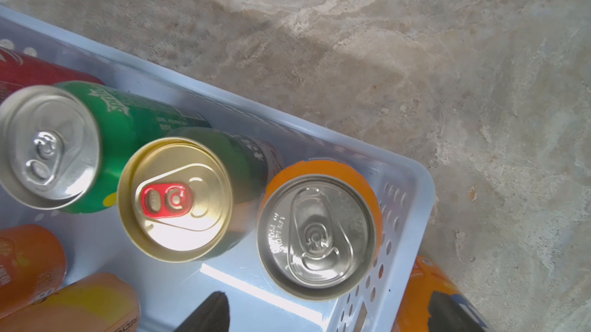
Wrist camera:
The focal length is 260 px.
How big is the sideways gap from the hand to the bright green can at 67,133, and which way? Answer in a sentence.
Measured sideways from the fingers, the position of the bright green can at 67,133 is 4.9 inches to the left.
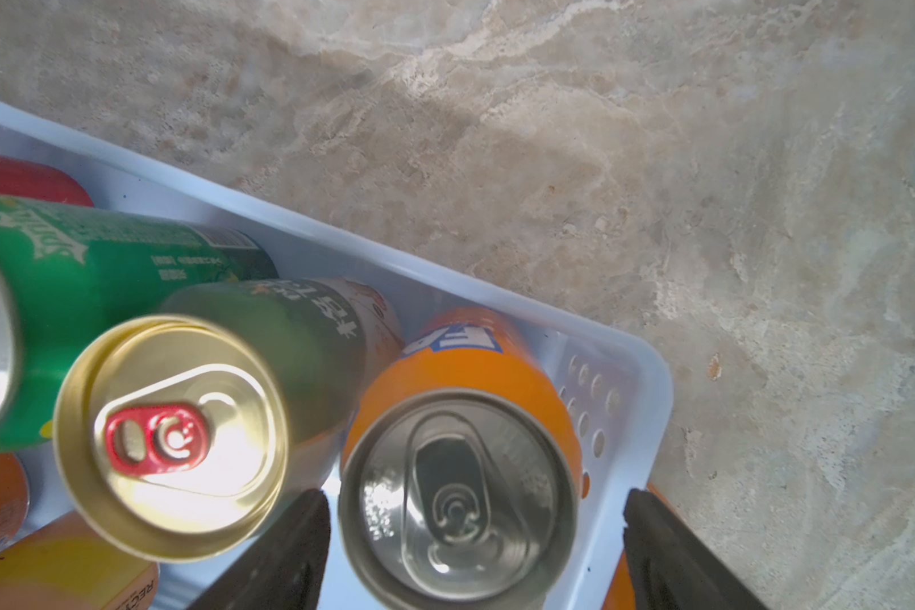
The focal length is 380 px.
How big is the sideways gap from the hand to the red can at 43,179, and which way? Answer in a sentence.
Measured sideways from the fingers, the position of the red can at 43,179 is 8.0 inches to the left.
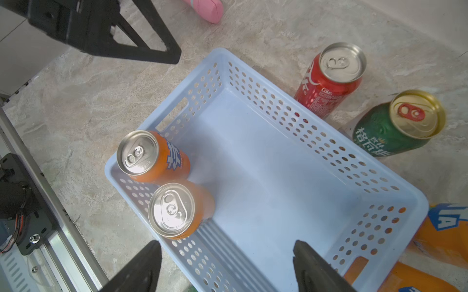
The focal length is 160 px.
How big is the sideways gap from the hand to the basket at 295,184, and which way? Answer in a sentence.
Measured sideways from the fingers, the position of the basket at 295,184 is 4.6 inches to the right.
